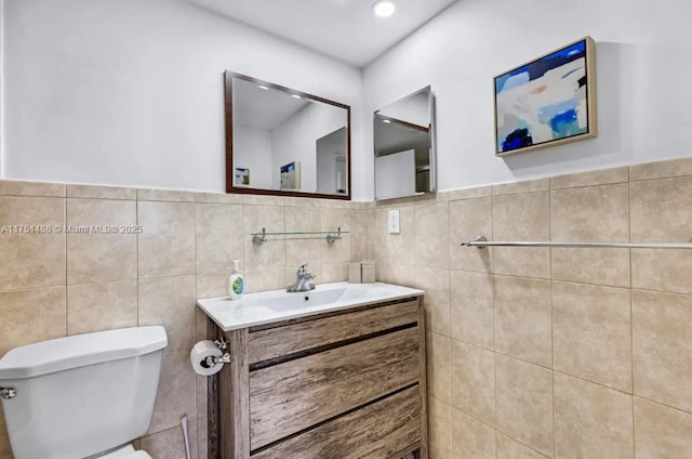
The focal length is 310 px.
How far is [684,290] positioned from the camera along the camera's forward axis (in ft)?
2.95

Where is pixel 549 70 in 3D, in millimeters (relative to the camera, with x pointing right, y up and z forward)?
(762, 593, 1173)

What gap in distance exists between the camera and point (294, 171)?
179cm

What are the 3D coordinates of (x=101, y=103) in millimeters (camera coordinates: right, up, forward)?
(-1022, 526, 1309)

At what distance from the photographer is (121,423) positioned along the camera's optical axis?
1095 mm

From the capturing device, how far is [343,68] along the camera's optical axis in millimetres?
2049

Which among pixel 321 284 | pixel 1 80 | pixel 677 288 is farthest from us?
pixel 321 284

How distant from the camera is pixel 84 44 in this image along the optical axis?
1285 mm

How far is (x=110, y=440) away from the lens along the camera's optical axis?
3.56ft

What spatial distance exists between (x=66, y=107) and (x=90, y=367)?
100 centimetres

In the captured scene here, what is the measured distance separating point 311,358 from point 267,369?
18cm

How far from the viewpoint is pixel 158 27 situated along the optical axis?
1.44 meters

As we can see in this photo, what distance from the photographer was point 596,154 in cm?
109

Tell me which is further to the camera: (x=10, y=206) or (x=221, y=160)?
(x=221, y=160)

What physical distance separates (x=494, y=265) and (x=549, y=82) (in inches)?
29.3

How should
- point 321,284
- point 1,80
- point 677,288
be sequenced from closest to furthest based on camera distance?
1. point 677,288
2. point 1,80
3. point 321,284

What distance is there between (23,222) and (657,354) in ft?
7.15

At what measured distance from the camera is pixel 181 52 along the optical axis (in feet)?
4.88

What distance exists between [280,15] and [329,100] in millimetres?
510

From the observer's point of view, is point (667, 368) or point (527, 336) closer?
point (667, 368)

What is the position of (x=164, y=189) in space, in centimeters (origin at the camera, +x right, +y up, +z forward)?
(-82, 18, 142)

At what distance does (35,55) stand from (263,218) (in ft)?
3.50

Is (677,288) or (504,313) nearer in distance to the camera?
(677,288)
